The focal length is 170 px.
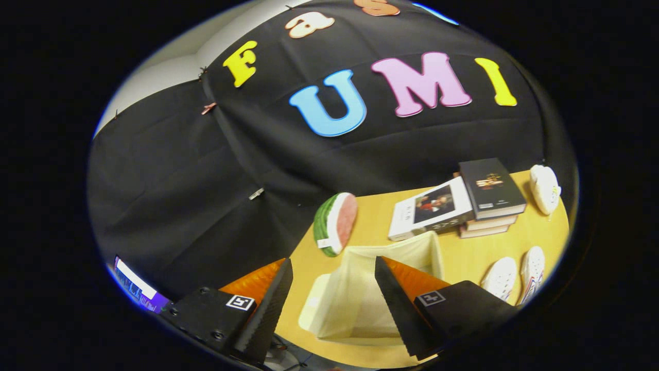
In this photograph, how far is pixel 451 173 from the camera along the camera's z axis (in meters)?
0.66

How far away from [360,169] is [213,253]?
0.94m

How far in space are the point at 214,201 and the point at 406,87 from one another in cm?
113.7

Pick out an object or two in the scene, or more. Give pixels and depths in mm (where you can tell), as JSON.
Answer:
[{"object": "yellow table", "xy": [463, 252], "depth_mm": 337}, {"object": "lit screen", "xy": [135, 288]}, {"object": "cream fabric storage box", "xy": [360, 288]}, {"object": "watermelon-slice toy", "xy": [335, 222], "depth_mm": 587}]

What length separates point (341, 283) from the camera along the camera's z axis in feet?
1.03

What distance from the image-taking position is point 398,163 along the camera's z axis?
2.417 feet

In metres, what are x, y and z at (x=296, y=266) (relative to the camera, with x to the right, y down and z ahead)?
(-0.157, 0.357, 0.638)

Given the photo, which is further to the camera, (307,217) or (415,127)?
(307,217)

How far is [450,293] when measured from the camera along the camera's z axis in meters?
0.06

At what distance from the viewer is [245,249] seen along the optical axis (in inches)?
33.41

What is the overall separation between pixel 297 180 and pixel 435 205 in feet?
2.46

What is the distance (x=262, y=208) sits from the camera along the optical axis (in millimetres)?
1019

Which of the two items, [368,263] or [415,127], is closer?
[368,263]

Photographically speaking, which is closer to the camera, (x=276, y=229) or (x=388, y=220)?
(x=388, y=220)

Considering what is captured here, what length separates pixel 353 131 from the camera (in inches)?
28.22

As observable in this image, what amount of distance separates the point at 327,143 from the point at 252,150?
19.23 inches

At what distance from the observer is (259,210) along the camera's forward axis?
1.00 meters

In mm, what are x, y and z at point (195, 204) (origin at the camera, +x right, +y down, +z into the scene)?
(-737, 73, 674)
